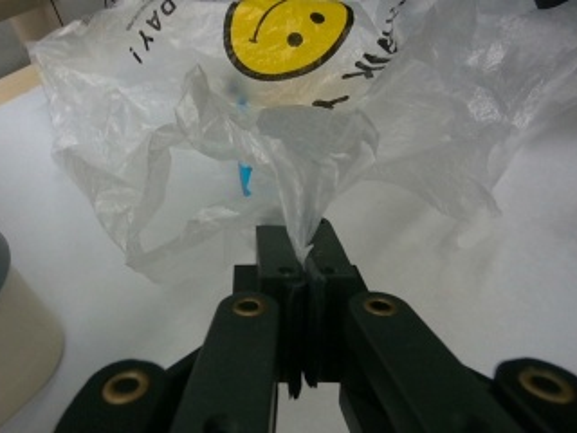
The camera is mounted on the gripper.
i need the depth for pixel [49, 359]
188 mm
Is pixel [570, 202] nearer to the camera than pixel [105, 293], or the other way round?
Pixel [105, 293]
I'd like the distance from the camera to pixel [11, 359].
162 mm
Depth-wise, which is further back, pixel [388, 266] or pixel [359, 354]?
Pixel [388, 266]
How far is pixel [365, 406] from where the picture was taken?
67 mm
